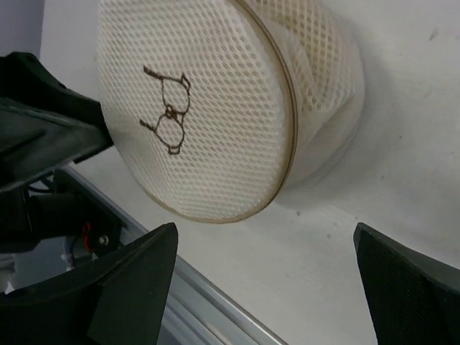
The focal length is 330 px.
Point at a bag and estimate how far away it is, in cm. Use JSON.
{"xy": [232, 82], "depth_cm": 17.9}
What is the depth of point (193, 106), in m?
0.20
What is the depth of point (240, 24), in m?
0.17
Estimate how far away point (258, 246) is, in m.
0.31
